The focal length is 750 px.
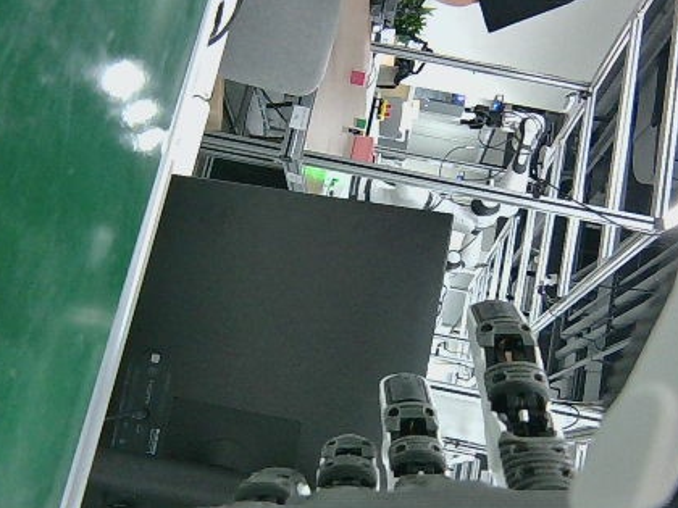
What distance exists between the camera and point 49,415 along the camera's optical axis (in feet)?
0.74

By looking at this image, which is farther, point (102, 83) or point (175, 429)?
point (175, 429)

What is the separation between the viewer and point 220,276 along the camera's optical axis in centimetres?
69.8

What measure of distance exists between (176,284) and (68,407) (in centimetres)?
46.7

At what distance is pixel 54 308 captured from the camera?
0.22 m

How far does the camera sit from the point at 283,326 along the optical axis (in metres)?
0.68

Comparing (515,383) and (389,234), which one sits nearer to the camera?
(515,383)

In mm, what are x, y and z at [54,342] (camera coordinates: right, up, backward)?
(-83, -26, -220)

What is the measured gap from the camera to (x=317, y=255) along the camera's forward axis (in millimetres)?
688

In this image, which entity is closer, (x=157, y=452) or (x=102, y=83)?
(x=102, y=83)

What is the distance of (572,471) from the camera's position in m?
0.17

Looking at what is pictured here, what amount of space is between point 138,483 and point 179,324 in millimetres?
155

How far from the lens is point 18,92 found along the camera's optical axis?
176 millimetres

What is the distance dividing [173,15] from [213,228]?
1.476 ft

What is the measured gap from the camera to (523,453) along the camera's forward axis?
18.2cm

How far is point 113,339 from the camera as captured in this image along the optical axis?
10.52 inches

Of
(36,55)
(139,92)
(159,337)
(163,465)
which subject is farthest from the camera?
(159,337)

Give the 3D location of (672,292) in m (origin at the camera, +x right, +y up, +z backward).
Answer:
(0.037, -0.004, -0.081)

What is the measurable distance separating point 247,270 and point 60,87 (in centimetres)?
50.4

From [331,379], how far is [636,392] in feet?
1.95

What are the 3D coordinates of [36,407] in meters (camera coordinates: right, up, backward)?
(-0.087, -0.044, -0.217)

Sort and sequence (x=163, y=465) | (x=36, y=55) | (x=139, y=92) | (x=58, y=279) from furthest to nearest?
(x=163, y=465)
(x=139, y=92)
(x=58, y=279)
(x=36, y=55)

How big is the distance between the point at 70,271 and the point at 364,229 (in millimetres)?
477
